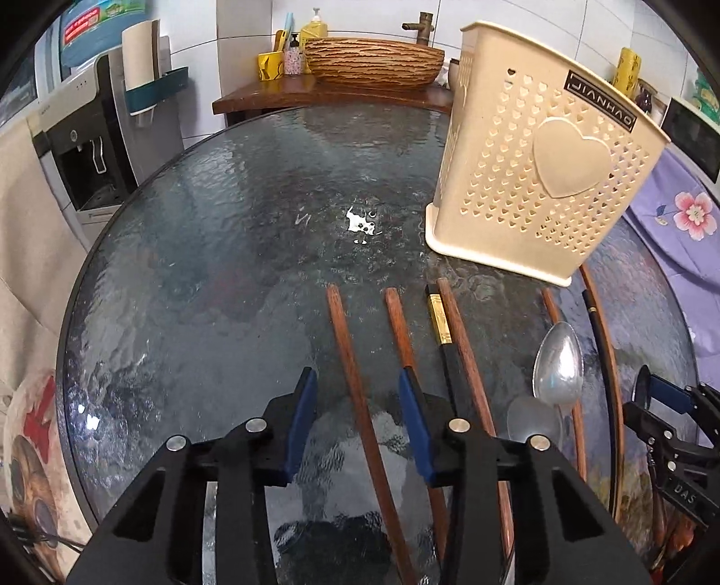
What is the distance between the camera and the surface at [381, 438]? Answer: 11.6 centimetres
From the camera, how far is the surface at [266, 375]? Answer: 13.0 centimetres
What is the depth value of the surface at [374, 231]? Answer: 19.9 centimetres
does the camera sit more than 20 centimetres from the surface at [164, 380]
Write 1 for yes and 0 for no. Answer: 0
So how far away from us is the surface at [173, 379] in this picture? Answer: 12.2 centimetres
Camera-to-surface at [328, 92] range? Answer: 49.6 centimetres
Estimate the distance between the camera and the surface at [304, 112]. Answer: 38.6 centimetres
